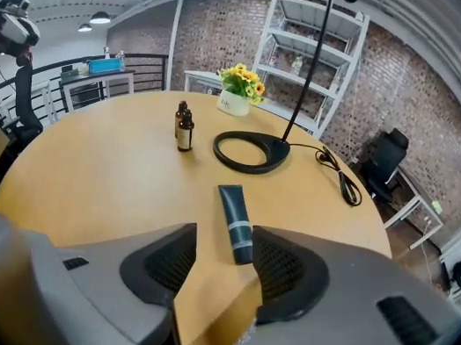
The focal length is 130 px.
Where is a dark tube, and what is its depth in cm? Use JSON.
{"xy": [234, 223], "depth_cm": 14.8}
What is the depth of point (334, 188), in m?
0.279
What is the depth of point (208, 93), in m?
2.396
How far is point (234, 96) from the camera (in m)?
0.450
